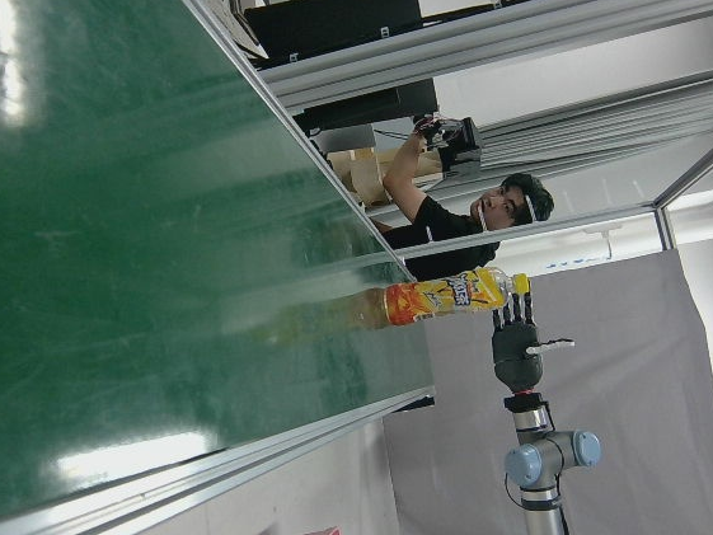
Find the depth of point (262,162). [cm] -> Approximately 42.1 cm.
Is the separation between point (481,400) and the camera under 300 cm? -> yes
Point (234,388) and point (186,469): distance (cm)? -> Best guess: 6.2 cm.
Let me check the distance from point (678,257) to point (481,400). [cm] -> That's roughly 68.5 cm.
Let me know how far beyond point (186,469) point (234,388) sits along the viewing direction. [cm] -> It's 5.7 cm deeper.
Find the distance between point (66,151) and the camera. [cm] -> Its depth is about 20.0 cm.
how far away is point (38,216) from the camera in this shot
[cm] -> Depth: 18.1 cm.
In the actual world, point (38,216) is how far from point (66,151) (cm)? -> Approximately 3.1 cm.
